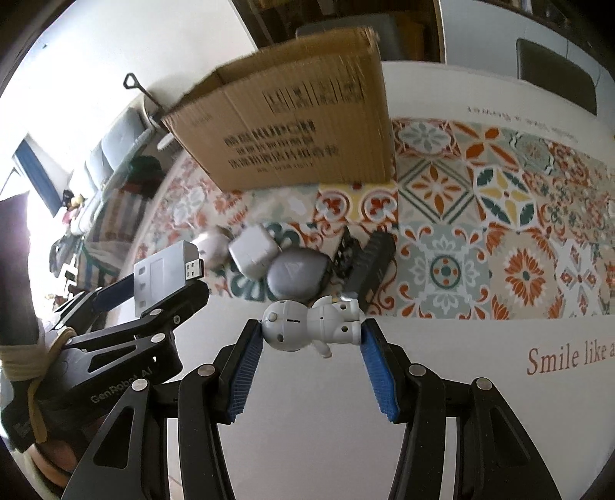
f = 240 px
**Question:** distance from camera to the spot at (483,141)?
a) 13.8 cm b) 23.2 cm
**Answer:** b

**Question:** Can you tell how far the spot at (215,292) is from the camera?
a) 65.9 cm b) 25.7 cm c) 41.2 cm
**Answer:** b

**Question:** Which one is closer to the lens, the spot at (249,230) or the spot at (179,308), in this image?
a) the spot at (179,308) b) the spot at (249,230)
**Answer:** a

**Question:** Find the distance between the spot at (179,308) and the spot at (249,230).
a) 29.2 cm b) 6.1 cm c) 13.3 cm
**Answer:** c

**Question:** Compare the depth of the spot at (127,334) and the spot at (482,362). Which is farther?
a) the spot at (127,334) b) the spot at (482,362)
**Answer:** b

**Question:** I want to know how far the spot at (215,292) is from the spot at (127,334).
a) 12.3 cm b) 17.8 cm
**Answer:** b

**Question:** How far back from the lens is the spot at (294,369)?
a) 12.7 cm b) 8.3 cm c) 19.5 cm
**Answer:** c

